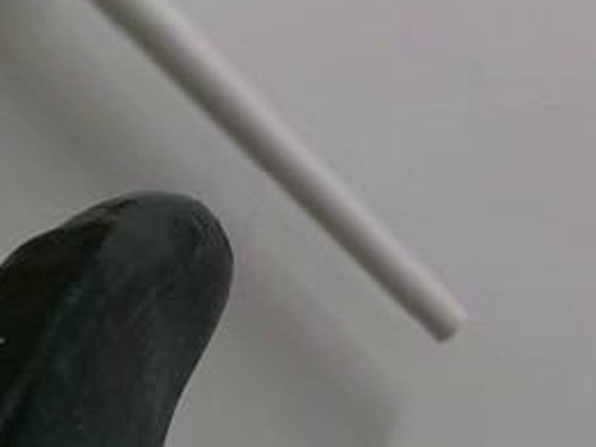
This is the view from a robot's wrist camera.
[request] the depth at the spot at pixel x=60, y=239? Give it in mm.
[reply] 84
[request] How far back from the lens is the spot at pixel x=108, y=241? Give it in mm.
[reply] 83
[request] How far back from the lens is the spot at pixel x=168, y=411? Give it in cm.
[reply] 9
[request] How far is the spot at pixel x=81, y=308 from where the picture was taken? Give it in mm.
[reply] 74
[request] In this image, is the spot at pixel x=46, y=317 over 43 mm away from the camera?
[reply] yes
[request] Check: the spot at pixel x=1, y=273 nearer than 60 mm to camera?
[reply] no
